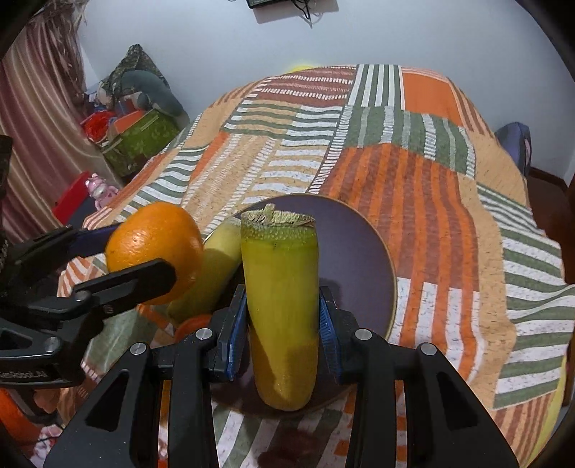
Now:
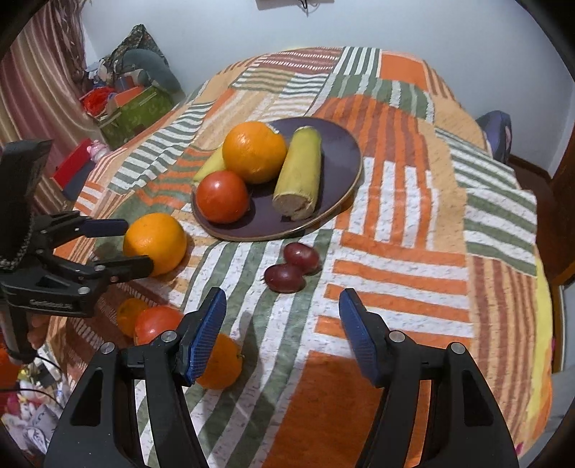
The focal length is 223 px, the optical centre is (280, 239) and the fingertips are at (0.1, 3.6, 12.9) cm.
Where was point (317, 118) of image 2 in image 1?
[331, 198]
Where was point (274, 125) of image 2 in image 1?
[276, 201]
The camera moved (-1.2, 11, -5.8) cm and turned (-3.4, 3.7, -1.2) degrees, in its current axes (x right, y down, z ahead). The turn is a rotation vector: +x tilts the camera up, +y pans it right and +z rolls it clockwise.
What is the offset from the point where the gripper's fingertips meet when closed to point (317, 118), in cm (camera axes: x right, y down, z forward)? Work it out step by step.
In image 1: (331, 198)
Lens distortion: too large to triangulate
Estimated depth ≈ 25.1 cm
Right of the camera ≈ 4.7 cm
Down from the camera ≈ -15.3 cm
From the fingertips = (right, down, depth) - fingertips = (4.7, -15.3, 25.1) - (0.1, 3.6, 12.9) = (4.6, -18.9, 12.2) cm
If I closed now, would that point be between the fingertips? no
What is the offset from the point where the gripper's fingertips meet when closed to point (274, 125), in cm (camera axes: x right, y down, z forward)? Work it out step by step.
In image 1: (276, 201)
Lens distortion: too large to triangulate
Estimated depth ≈ 27.4 cm
Right of the camera ≈ -0.8 cm
Down from the camera ≈ -15.5 cm
From the fingertips = (right, down, depth) - fingertips = (-0.8, -15.5, 27.4) - (0.1, 3.6, 12.9) = (-0.9, -19.1, 14.5) cm
If I closed now, would that point be between the fingertips? no
